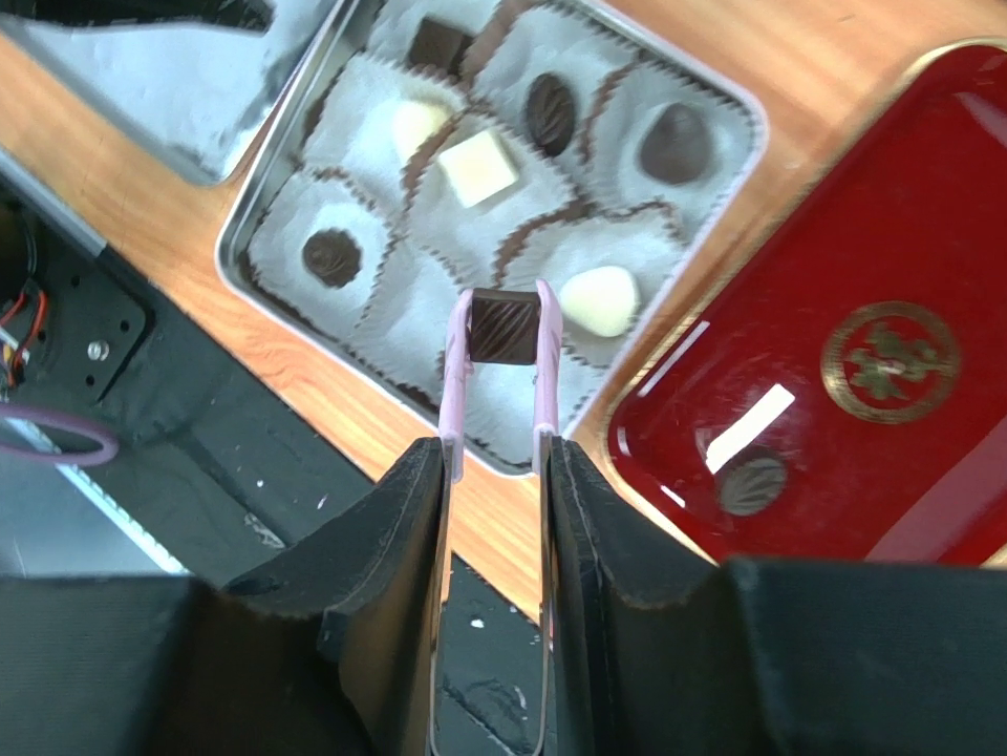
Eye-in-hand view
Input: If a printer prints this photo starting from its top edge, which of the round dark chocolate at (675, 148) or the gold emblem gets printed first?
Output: The round dark chocolate
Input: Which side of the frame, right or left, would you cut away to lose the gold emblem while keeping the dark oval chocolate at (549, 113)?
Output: Right
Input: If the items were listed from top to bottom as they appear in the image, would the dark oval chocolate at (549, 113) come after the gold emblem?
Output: No
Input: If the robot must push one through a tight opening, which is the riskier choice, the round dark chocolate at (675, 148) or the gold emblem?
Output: The gold emblem
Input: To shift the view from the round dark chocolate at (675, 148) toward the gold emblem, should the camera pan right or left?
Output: Right
